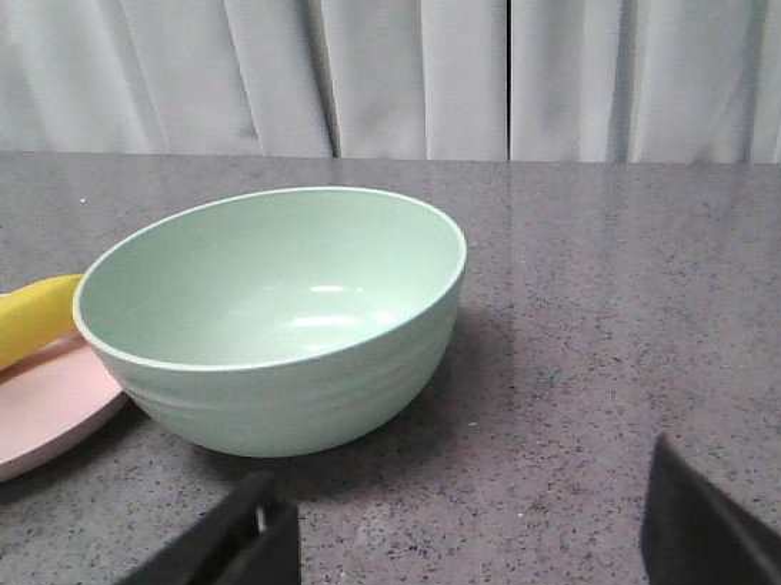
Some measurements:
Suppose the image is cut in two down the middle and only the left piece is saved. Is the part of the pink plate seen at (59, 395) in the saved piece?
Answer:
yes
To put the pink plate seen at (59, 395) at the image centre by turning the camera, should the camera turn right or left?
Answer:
left
